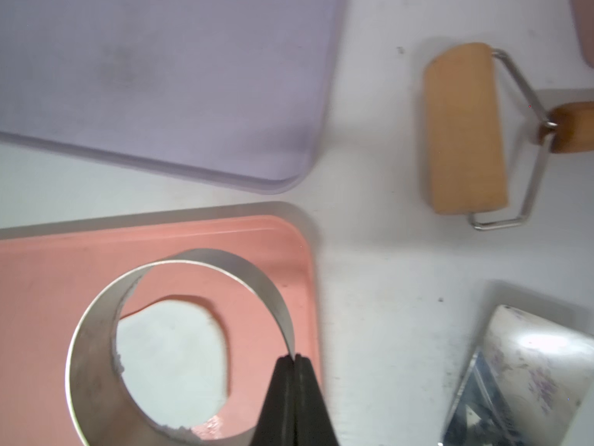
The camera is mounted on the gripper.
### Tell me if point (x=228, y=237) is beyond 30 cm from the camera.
no

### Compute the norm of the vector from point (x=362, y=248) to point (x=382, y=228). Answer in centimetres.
2.0 cm

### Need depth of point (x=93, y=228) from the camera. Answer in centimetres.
21.3 cm

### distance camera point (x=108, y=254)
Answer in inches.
8.2 in

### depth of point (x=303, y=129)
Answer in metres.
0.203 m

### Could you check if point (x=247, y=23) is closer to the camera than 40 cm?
yes

